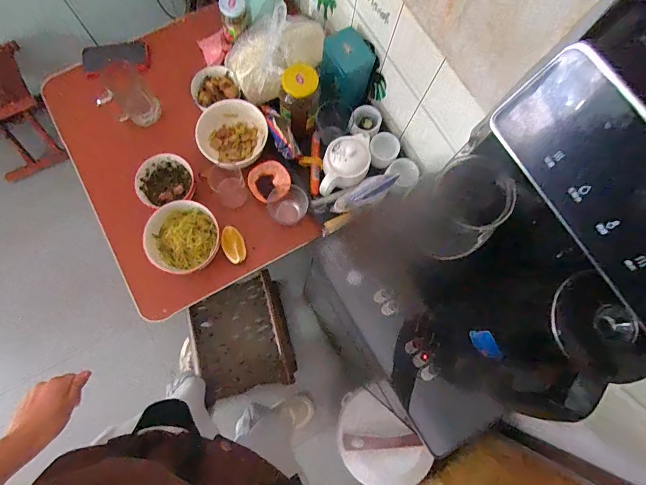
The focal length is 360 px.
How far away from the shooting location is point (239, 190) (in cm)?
77.8

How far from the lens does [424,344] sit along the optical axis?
0.514m

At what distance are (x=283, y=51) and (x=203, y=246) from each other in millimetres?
434

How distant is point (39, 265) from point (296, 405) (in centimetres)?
109.7

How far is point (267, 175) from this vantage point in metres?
0.813

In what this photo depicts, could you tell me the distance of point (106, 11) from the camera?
1240 millimetres

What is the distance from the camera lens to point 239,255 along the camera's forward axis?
75.7 centimetres

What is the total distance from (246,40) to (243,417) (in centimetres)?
90.3

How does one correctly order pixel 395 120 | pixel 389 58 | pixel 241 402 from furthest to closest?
1. pixel 241 402
2. pixel 395 120
3. pixel 389 58

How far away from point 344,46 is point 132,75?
45.6cm

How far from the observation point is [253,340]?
92.2 cm

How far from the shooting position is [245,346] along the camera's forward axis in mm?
920

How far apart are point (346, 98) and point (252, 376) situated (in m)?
0.689

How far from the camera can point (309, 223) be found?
0.804 meters

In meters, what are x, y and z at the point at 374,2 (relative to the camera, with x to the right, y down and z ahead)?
(0.090, -0.428, 0.658)

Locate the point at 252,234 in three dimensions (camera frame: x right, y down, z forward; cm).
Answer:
(-16.0, -1.8, 80.7)

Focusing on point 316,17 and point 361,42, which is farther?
point 316,17

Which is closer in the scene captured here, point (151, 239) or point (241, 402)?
point (151, 239)

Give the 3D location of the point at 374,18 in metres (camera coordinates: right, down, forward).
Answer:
(0.094, -0.413, 0.681)

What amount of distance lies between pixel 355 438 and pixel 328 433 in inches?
10.32

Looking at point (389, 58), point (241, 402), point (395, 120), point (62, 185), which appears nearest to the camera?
point (389, 58)

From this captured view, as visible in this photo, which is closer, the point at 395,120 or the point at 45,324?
the point at 395,120

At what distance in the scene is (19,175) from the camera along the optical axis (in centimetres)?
122.1
